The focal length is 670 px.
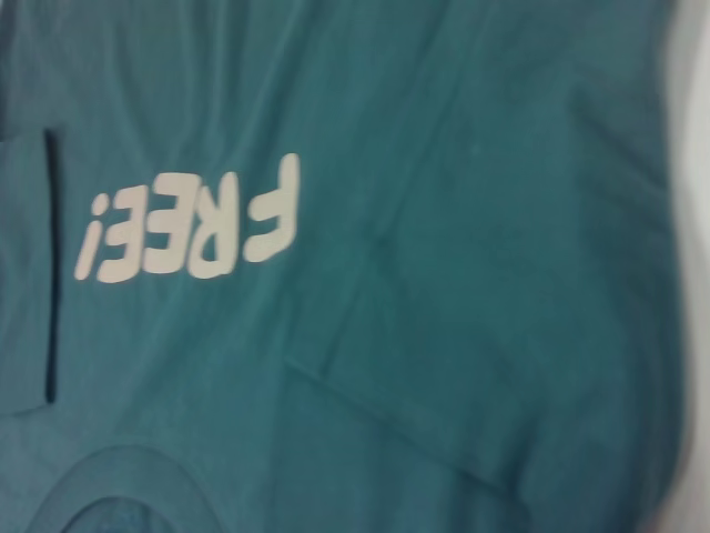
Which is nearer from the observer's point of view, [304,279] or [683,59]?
[683,59]

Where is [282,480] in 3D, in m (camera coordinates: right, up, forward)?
(-0.031, -0.083, 0.267)

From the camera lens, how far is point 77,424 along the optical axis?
0.359 m

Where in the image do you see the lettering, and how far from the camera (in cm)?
(190, 228), 34.3 cm

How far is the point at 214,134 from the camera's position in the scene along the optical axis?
35.0 cm

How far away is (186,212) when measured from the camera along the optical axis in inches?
13.67

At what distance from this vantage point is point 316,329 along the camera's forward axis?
0.902ft

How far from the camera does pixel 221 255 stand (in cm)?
32.3

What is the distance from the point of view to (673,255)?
0.207 m

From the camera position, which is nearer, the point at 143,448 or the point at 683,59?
the point at 683,59

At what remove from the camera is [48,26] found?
499 millimetres

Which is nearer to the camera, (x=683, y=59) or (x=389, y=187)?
(x=683, y=59)

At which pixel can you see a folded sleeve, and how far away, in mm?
(23, 278), 425 mm

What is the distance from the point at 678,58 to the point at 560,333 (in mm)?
97

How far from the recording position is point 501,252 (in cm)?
23.2

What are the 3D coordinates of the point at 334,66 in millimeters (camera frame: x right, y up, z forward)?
(-12, 93, 307)

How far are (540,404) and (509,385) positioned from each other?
0.012 metres

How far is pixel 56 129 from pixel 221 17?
159 millimetres

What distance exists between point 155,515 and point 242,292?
108mm
